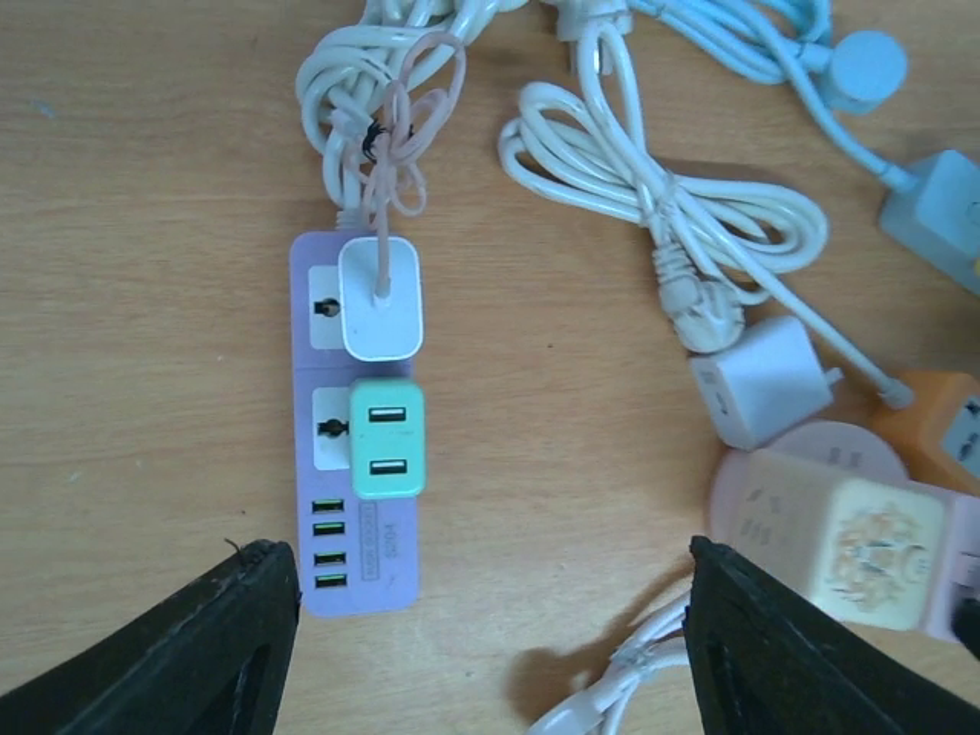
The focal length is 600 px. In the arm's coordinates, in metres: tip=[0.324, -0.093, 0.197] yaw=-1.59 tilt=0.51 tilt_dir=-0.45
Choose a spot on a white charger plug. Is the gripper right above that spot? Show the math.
White charger plug: pixel (383, 328)
Spot straight below the gripper: (415, 464)
Error right in the picture ≈ -0.011 m
Error up in the picture ≈ 0.047 m
Picture right, in the arm's axes = (cos(yaw), sin(yaw)) = (cos(-1.59), sin(-1.59)) = (-0.019, -1.000)
Picture up, in the arm's axes = (-sin(yaw), cos(yaw)) = (1.000, -0.019)
Move = error right * picture right + error up * picture up = -0.011 * (-0.019, -1.000) + 0.047 * (1.000, -0.019) = (0.047, 0.010) m
Target = tip + move = (0.324, -0.093) + (0.047, 0.010) = (0.371, -0.083) m
Length of the move = sqrt(0.047^2 + 0.010^2) = 0.048 m
Lined up (within 0.02 m)? 0.048 >= 0.02, so no
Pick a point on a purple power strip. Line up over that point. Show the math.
Purple power strip: pixel (365, 544)
Spot straight below the gripper: (415, 464)
Error right in the picture ≈ -0.016 m
Error up in the picture ≈ -0.040 m
Picture right, in the arm's axes = (cos(yaw), sin(yaw)) = (cos(-1.59), sin(-1.59)) = (-0.019, -1.000)
Picture up, in the arm's axes = (-sin(yaw), cos(yaw)) = (1.000, -0.019)
Move = error right * picture right + error up * picture up = -0.016 * (-0.019, -1.000) + (-0.040) * (1.000, -0.019) = (-0.040, 0.017) m
Target = tip + move = (0.324, -0.093) + (-0.040, 0.017) = (0.284, -0.076) m
Length of the move = sqrt((-0.040)^2 + 0.017^2) = 0.043 m
Lined up before moving (within 0.02 m)? 0.043 >= 0.02, so no
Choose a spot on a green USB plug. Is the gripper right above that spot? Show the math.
Green USB plug: pixel (386, 405)
Spot straight below the gripper: (415, 464)
Error right in the picture ≈ -0.010 m
Error up in the picture ≈ 0.020 m
Picture right, in the arm's axes = (cos(yaw), sin(yaw)) = (cos(-1.59), sin(-1.59)) = (-0.019, -1.000)
Picture up, in the arm's axes = (-sin(yaw), cos(yaw)) = (1.000, -0.019)
Move = error right * picture right + error up * picture up = -0.010 * (-0.019, -1.000) + 0.020 * (1.000, -0.019) = (0.020, 0.010) m
Target = tip + move = (0.324, -0.093) + (0.020, 0.010) = (0.344, -0.083) m
Length of the move = sqrt(0.020^2 + 0.010^2) = 0.022 m
Lined up (within 0.02 m)? 0.022 >= 0.02, so no
